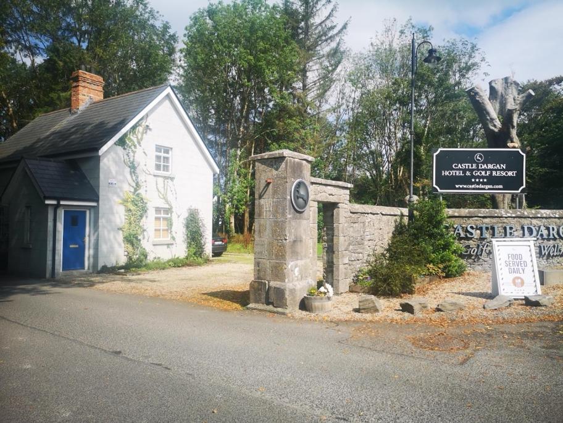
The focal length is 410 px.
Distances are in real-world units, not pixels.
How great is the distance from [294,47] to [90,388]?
28618 mm

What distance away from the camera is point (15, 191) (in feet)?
49.9

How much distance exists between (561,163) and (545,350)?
29.1 meters

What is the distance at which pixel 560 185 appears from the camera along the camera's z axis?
94.8 ft

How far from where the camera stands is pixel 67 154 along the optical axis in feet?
52.3

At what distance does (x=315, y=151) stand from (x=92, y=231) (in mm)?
17943

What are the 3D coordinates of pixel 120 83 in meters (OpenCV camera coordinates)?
(-12.71, -10.12, 32.12)

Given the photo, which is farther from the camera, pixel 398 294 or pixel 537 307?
pixel 398 294

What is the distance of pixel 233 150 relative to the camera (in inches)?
1136

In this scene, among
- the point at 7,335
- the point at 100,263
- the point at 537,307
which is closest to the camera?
the point at 7,335

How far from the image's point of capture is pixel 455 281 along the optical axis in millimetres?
11477

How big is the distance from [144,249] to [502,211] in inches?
522

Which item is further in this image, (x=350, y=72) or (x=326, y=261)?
(x=350, y=72)

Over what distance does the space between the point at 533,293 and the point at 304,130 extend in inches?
859

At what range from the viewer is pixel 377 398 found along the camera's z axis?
4160mm

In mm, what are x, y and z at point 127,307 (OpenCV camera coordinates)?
(-3398, 2104, 8969)

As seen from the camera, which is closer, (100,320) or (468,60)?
(100,320)

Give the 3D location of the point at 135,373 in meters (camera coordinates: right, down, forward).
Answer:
(-1.74, 1.94, 4.86)

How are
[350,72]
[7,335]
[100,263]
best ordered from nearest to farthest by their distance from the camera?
[7,335] < [100,263] < [350,72]

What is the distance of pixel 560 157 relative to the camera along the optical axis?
95.3 feet

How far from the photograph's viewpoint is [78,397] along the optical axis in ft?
13.7

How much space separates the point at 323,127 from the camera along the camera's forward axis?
3077 cm

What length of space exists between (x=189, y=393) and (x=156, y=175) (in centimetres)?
1422
